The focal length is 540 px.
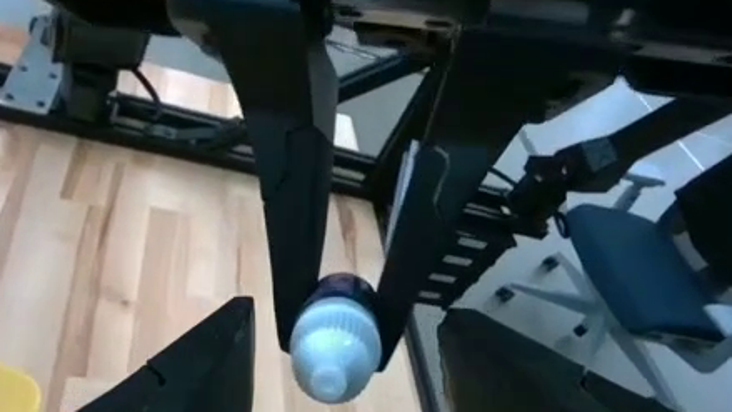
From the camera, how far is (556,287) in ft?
7.13

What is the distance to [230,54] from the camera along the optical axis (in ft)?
0.35

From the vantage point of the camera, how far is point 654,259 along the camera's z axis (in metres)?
1.86

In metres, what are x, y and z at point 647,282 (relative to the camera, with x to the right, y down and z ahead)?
(0.857, 0.238, 1.747)

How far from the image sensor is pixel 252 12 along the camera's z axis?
101 mm

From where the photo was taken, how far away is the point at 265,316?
0.51 metres

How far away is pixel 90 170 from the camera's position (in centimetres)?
53.5

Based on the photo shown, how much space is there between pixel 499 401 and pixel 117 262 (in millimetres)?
467

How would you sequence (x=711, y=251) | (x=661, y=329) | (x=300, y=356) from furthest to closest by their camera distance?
(x=711, y=251) > (x=661, y=329) > (x=300, y=356)

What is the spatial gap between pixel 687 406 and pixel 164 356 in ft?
7.97

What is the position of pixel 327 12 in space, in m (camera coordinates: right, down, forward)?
(-0.009, -0.043, 0.121)

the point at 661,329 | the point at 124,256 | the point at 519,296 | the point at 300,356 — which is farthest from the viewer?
the point at 519,296

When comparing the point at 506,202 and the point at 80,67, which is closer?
the point at 80,67

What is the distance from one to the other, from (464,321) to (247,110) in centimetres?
6.1

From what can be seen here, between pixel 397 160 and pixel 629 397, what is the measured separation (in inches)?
23.70

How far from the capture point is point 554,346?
201.4cm

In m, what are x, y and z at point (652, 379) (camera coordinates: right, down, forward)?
(1.026, 0.627, 2.034)

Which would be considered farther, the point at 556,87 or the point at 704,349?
the point at 704,349

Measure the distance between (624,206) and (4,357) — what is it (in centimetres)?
206.5

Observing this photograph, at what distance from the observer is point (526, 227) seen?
80.6 centimetres

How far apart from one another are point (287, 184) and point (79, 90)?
0.52 m

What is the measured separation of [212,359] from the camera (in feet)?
0.24

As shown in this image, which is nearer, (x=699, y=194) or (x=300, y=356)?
(x=300, y=356)
